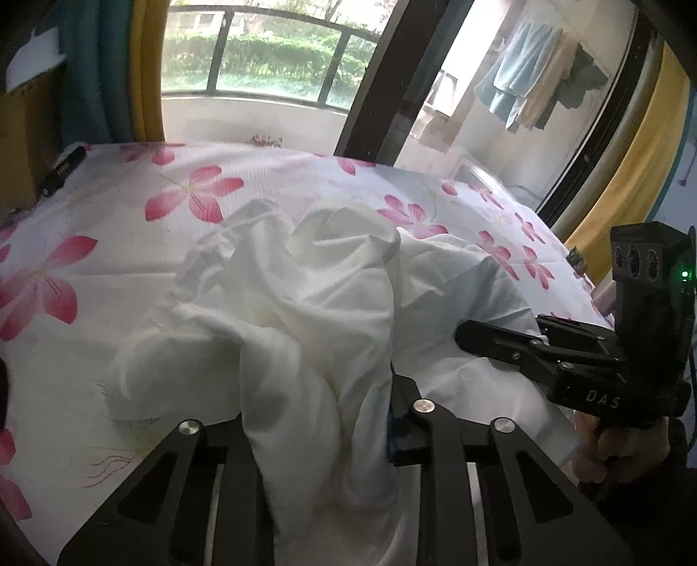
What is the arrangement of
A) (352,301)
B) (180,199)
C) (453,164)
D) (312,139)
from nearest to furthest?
(352,301) → (180,199) → (312,139) → (453,164)

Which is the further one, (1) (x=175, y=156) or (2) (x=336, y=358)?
(1) (x=175, y=156)

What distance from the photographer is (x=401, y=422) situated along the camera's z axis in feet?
0.254

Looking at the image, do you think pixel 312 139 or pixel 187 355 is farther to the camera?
pixel 312 139

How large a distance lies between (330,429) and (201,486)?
45 millimetres

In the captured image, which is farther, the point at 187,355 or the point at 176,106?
the point at 176,106

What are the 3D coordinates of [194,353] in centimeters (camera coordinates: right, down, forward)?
(-5.5, 2.5, 8.6)

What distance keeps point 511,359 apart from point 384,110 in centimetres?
40.1

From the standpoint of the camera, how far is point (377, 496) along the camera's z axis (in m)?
0.072

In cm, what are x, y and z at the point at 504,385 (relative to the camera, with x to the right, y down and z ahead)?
(8.3, 5.2, 11.5)

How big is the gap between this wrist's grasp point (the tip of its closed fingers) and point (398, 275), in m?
0.048

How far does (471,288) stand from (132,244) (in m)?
0.228

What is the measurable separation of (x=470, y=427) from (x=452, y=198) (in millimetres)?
406

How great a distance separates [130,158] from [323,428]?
0.333m

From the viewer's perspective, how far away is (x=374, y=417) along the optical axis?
0.080 metres

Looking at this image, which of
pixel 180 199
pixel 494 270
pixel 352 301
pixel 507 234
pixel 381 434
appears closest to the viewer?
pixel 381 434

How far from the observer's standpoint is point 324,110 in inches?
55.99

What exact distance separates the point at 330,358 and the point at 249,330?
0.029 metres

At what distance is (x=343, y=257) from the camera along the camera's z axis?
0.394ft

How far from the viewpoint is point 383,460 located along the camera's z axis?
0.243 ft

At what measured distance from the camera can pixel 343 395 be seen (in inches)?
3.39

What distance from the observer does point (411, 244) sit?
0.141 m

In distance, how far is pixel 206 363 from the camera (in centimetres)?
8.8

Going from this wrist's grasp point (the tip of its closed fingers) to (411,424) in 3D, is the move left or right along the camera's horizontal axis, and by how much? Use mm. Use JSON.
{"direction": "right", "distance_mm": 21}

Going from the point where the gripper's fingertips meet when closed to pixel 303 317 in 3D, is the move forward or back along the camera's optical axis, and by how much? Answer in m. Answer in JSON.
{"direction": "back", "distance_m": 0.036}

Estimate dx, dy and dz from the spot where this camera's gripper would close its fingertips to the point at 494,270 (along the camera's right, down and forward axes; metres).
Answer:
(0.090, -0.044, 0.014)

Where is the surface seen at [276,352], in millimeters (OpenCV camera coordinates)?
(-22, 21, 83)
